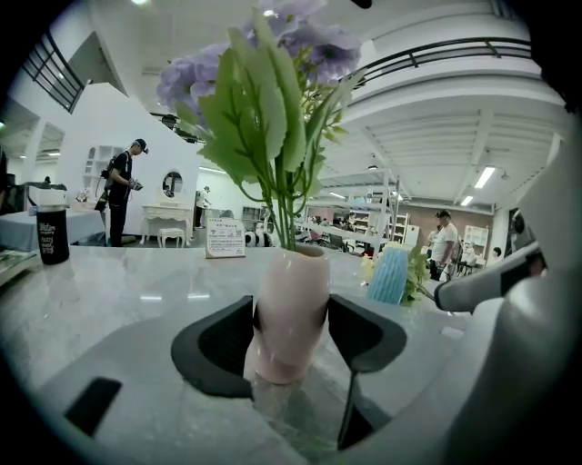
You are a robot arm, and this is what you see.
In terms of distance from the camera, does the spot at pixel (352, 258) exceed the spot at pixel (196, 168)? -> No
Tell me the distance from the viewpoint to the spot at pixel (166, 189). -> 7.4 feet
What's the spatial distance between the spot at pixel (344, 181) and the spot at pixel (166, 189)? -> 11.5 feet
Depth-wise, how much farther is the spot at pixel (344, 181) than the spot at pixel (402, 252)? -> 6.6 feet
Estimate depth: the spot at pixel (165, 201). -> 7.2 feet
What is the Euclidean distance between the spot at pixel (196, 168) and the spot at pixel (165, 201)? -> 3.4 feet
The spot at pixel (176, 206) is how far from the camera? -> 7.5 feet
